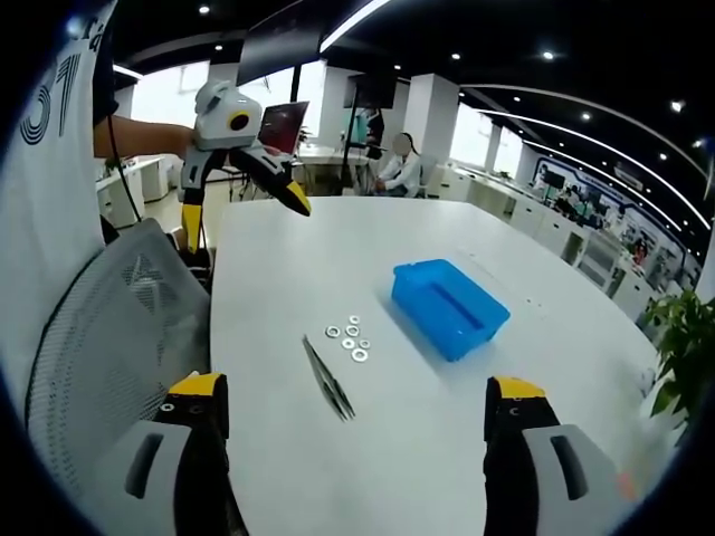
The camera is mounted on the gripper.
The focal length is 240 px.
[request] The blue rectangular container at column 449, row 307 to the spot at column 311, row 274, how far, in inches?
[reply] Approximately 9.8 inches
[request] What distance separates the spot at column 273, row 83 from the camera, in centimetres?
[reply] Approximately 279.1 centimetres
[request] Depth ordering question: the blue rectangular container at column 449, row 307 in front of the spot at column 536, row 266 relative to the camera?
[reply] Yes
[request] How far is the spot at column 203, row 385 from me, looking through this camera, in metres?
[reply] Approximately 0.084 metres
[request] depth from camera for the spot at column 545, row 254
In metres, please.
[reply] Approximately 0.756 metres
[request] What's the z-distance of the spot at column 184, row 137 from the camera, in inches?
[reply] Approximately 7.8 inches
